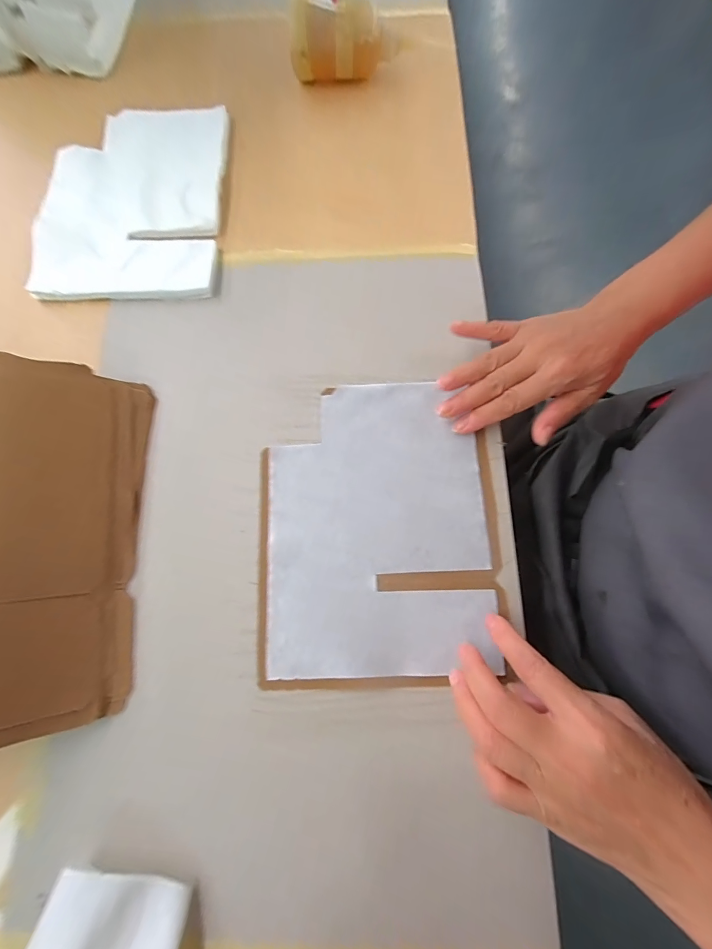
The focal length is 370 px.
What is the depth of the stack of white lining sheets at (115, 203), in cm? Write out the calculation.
Edges: (34, 219), (221, 219)
Real size ≈ 19.5 cm
Apparent size = 221 - 34 = 187 px
Distance from the camera = focal length × real size / apparent size = 370 × 19.5 / 187 = 38.6 cm
